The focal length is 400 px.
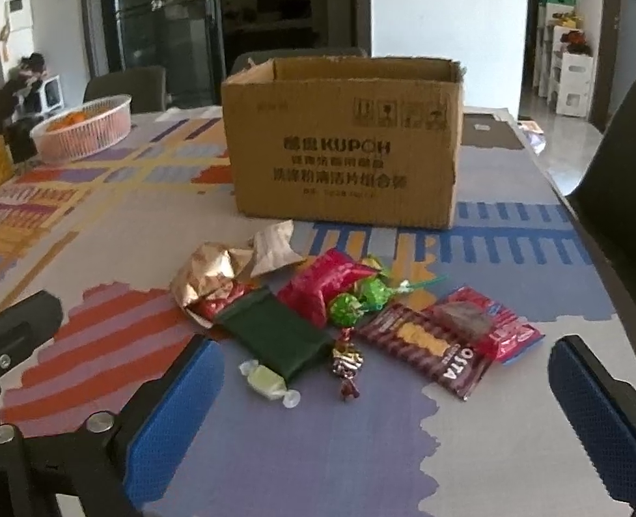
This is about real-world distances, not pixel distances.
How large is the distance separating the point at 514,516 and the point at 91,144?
859mm

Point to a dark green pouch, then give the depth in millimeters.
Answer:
(277,337), 283 millimeters

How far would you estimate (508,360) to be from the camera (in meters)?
0.232

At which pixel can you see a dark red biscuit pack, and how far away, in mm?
(433, 350), 259 mm

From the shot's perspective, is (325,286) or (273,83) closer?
(325,286)

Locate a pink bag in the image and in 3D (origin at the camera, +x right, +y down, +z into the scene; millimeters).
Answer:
(325, 292), at (6, 25, 297)

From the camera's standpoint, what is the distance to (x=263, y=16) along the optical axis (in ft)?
8.954

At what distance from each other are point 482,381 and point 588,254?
0.634 ft

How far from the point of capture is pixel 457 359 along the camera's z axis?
0.822ft

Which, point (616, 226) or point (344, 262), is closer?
point (344, 262)

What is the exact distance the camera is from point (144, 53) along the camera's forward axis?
70.13 inches

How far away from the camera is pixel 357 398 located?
0.238m

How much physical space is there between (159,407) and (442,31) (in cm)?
155.9

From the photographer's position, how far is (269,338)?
282 millimetres

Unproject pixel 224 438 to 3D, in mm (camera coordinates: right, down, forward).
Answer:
(-61, 112, 229)

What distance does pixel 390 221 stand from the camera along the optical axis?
1.290ft

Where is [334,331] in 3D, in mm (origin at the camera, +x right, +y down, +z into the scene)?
(12, 54, 295)

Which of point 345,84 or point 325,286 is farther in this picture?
point 345,84

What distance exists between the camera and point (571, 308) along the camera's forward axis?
276mm

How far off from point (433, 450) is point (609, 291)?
215mm

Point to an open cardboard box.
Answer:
(344, 142)
